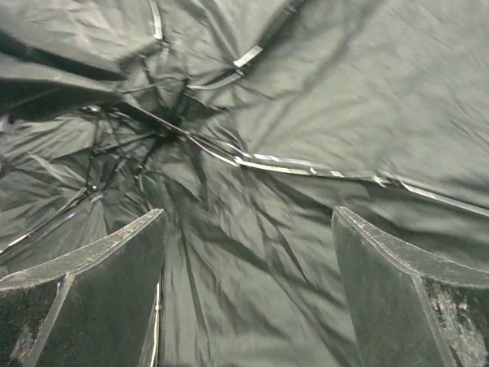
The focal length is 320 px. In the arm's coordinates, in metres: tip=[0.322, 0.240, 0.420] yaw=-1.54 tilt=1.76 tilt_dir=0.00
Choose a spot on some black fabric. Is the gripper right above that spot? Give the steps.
Black fabric: pixel (244, 273)
Where the gripper would land: (288, 346)
Gap right in the picture: about -0.030 m
Gap up in the picture: about 0.052 m
Picture right, in the arm's axes = (cos(yaw), sin(yaw)) = (cos(-1.54), sin(-1.54)) = (0.031, -1.000)
Picture up, in the arm's axes = (-sin(yaw), cos(yaw)) = (1.000, 0.031)
Move = gap right * picture right + gap up * picture up = -0.030 * (0.031, -1.000) + 0.052 * (1.000, 0.031) = (0.051, 0.032) m
Goal = tip + move = (0.322, 0.240) + (0.051, 0.032) = (0.373, 0.272) m
Length of the move = sqrt(0.051^2 + 0.032^2) = 0.060 m
Lined up (within 0.02 m)? 0.060 >= 0.02, so no
